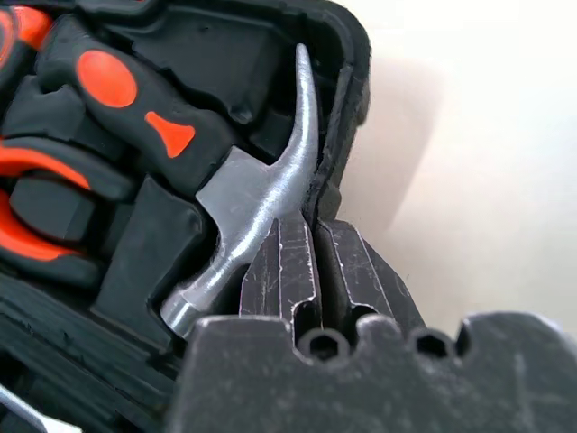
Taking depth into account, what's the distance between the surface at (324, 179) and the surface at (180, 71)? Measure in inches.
approx. 2.7in
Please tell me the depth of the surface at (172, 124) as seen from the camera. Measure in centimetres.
approx. 12.2cm
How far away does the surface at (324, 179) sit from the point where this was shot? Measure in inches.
approx. 4.2in
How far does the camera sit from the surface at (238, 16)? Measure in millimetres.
approx. 128mm
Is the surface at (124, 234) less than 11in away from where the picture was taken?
yes
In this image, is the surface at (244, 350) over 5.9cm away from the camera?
no
